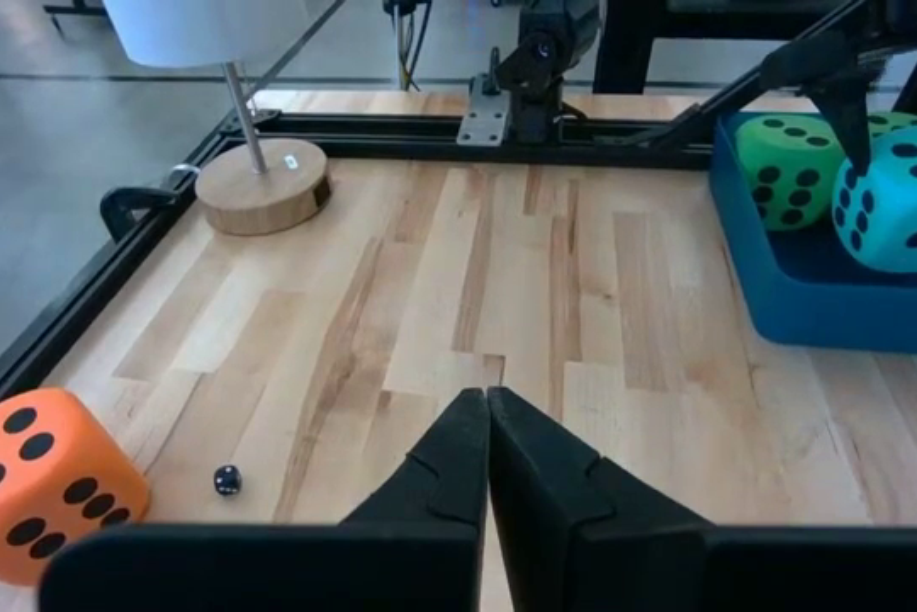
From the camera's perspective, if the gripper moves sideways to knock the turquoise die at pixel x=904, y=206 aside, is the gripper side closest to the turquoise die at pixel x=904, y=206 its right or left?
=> Right
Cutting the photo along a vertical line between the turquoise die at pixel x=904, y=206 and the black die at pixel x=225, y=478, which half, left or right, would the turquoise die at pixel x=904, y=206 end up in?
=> Right
